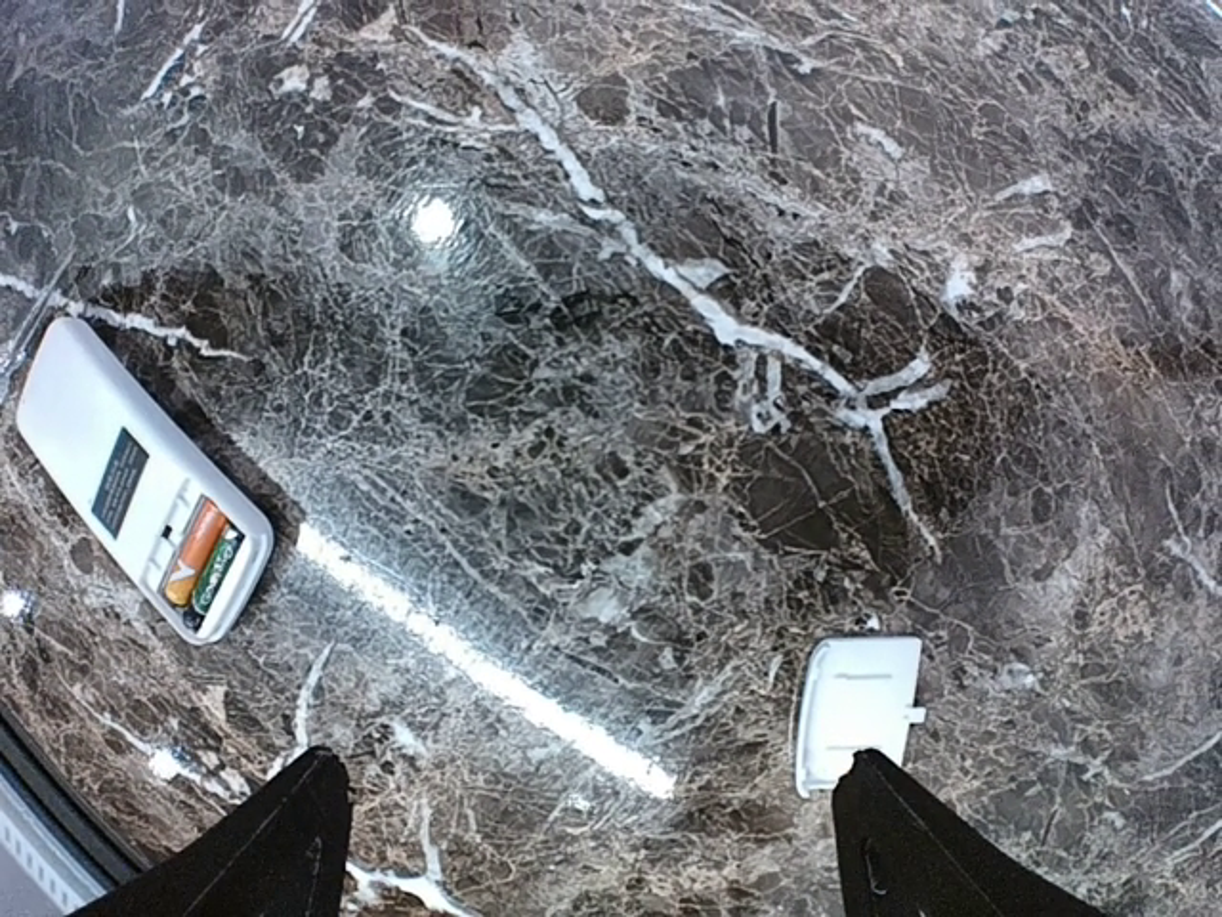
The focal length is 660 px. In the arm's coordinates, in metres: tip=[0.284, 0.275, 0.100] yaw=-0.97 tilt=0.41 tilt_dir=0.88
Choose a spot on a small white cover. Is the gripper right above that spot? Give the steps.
Small white cover: at (860, 696)
Spot straight below the gripper: (633, 629)
Gap right in the image ~ 0.066 m
Gap up in the image ~ -0.020 m
Image right, in the arm's axes = (cos(yaw), sin(yaw)) = (cos(-0.97), sin(-0.97)) = (0.565, -0.825)
Image up, in the arm's axes = (-sin(yaw), cos(yaw)) = (0.825, 0.565)
Move = gap right * image right + gap up * image up = 0.066 * (0.565, -0.825) + (-0.020) * (0.825, 0.565) = (0.021, -0.066) m
Target = tip + move = (0.284, 0.275) + (0.021, -0.066) = (0.305, 0.209) m
Length of the move = sqrt(0.021**2 + (-0.066)**2) = 0.069 m
Lined up (within 0.02 m)? 0.069 >= 0.02, so no
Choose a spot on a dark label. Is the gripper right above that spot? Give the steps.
Dark label: at (128, 457)
Spot straight below the gripper: (633, 629)
Gap right in the image ~ -0.165 m
Gap up in the image ~ 0.050 m
Image right, in the arm's axes = (cos(yaw), sin(yaw)) = (cos(-0.97), sin(-0.97)) = (0.565, -0.825)
Image up, in the arm's axes = (-sin(yaw), cos(yaw)) = (0.825, 0.565)
Move = gap right * image right + gap up * image up = -0.165 * (0.565, -0.825) + 0.050 * (0.825, 0.565) = (-0.052, 0.164) m
Target = tip + move = (0.284, 0.275) + (-0.052, 0.164) = (0.232, 0.439) m
Length of the move = sqrt((-0.052)**2 + 0.164**2) = 0.172 m
Lined up (within 0.02 m)? 0.172 >= 0.02, so no
